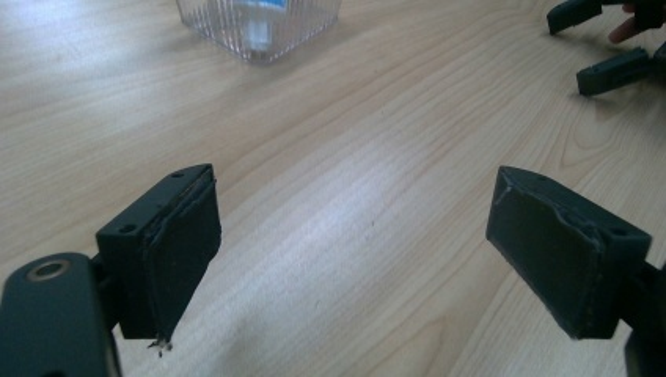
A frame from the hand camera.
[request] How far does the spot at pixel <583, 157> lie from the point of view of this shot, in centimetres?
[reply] About 23.0 cm from the camera.
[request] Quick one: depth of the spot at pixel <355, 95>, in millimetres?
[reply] The spot at pixel <355, 95> sits about 232 mm away.
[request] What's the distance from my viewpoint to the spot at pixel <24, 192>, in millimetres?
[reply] I'd estimate 160 mm.
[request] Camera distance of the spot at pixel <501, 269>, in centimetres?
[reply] Maybe 17.3 cm.
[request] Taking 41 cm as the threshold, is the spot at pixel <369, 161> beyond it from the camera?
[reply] no
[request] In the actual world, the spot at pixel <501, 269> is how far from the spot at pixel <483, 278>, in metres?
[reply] Roughly 0.013 m.
